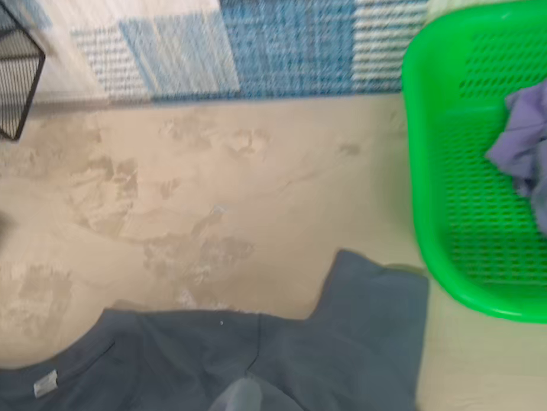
Measure how far the green basket near (463, 226) and the spot at pixel (342, 28) are from each other. Use a full sentence. A string stretched from the green basket near (463, 226) to the spot at pixel (342, 28) would measure 229 mm.
Let me know how far beyond the green basket near (463, 226) the spot at pixel (86, 199) sits along the viewing direction. Use a full sentence. In this image, the spot at pixel (86, 199) is behind the green basket near (463, 226) by roughly 82 mm.
please estimate depth for the spot at pixel (392, 353)
Tell me briefly. The spot at pixel (392, 353) sits 353 mm from the camera.
I want to know how far the spot at pixel (278, 363) is from the camera. Use a full sentence. The picture puts the spot at pixel (278, 363) at a depth of 342 mm.
From where the camera is, is the spot at pixel (349, 365) the more distant one compared to the spot at pixel (508, 315)? yes
